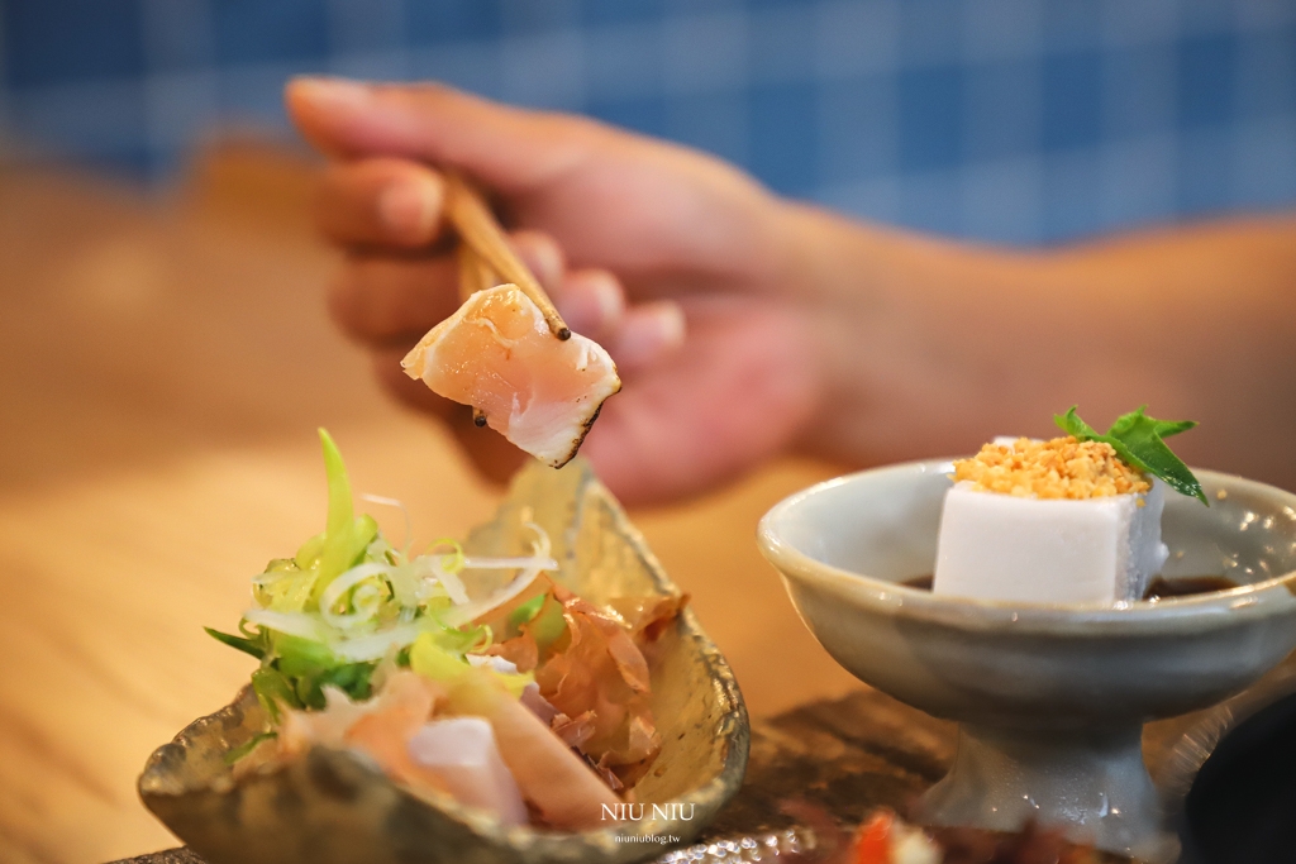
Please determine how far apart the slice of fish sashimi seen at (518, 373) and the spot at (1043, 531) are. [cm] Leave out the unit.
Answer: 9.2
Is the white tofu cube seen at (1048, 545) out past 23 centimeters from the camera? Return a boolean.
Answer: true
please estimate depth for the spot at (480, 692)
[cm] Leave out the unit.
Answer: 29.8
Of the green leaf garnish seen at (1140, 445) and the wooden chopstick seen at (495, 248), which sits deeper in the scene?
Answer: wooden chopstick
Quick one: depth of the slice of fish sashimi seen at (518, 373) (cm)? Leave out the unit.
Answer: 32.0
Could you tell me how far apart the wooden chopstick seen at (495, 248) and the green leaf garnish seen at (1140, 445) really are (cm)? Leave out the unit.
Answer: 14.4
